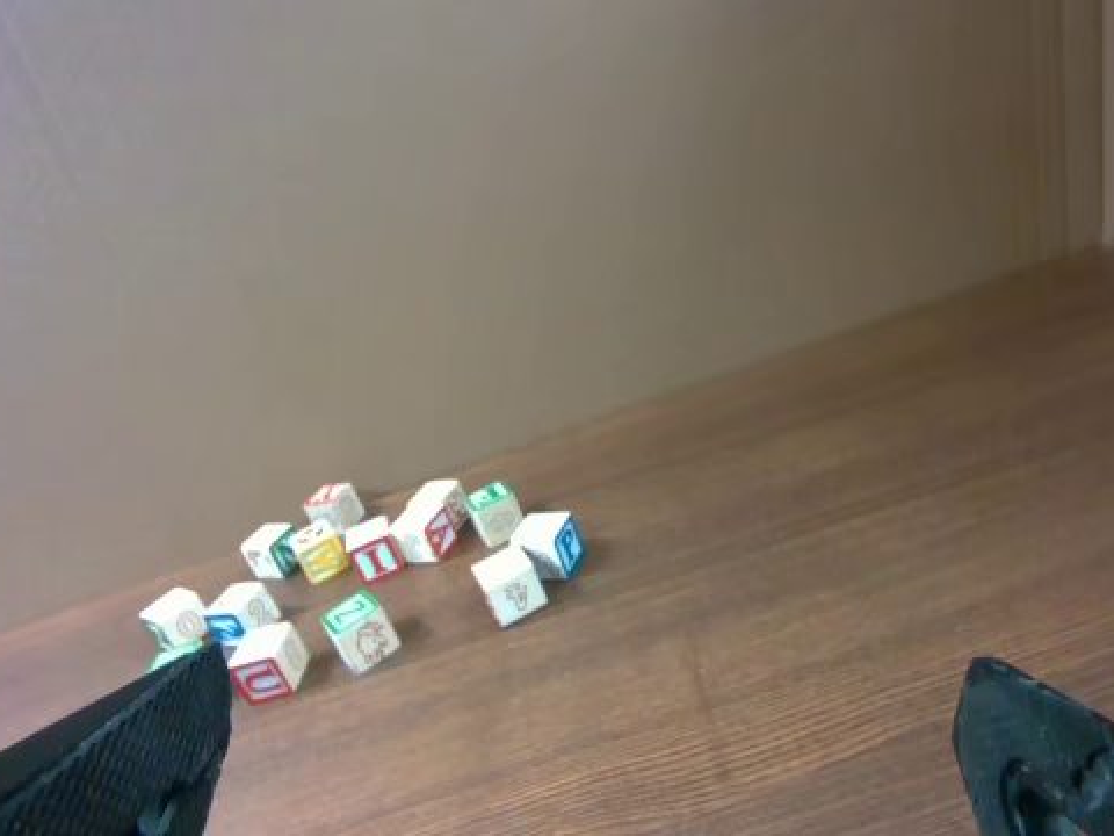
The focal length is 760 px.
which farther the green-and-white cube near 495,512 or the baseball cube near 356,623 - the green-and-white cube
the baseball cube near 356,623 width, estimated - 3 centimetres
